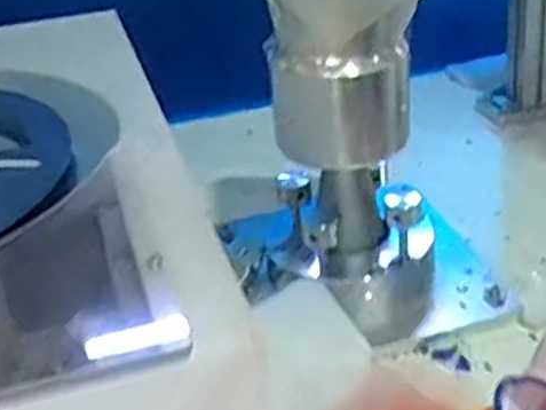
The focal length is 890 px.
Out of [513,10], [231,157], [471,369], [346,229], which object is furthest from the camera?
[231,157]

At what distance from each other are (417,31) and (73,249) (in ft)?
2.084

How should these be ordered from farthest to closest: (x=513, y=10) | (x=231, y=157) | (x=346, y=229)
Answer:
1. (x=231, y=157)
2. (x=513, y=10)
3. (x=346, y=229)

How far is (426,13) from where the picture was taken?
3.647 ft

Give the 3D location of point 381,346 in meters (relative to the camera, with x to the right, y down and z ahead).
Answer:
(0.083, 0.108, 0.682)

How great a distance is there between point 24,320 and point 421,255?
0.312 metres

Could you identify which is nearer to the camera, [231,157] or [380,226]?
[380,226]

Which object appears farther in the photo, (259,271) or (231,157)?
(231,157)

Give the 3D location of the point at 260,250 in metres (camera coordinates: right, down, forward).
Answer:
(-0.010, 0.037, 0.742)

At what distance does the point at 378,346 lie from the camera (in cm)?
68.1

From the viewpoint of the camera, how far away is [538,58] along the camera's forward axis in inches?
39.25

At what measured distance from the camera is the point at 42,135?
2.163 feet

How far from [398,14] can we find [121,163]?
23.0 cm

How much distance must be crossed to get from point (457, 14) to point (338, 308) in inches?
21.11

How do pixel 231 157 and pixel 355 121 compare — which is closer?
pixel 355 121

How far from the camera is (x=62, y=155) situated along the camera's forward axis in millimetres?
652

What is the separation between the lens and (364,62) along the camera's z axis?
0.650 m

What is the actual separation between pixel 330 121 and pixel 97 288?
0.213m

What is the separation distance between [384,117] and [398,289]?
0.453 ft

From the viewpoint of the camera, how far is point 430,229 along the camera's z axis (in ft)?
2.413

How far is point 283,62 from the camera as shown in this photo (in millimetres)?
647

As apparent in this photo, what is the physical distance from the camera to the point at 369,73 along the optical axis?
655 mm

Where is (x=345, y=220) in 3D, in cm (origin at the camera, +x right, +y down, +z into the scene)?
(5.9, 1.3, 73.3)
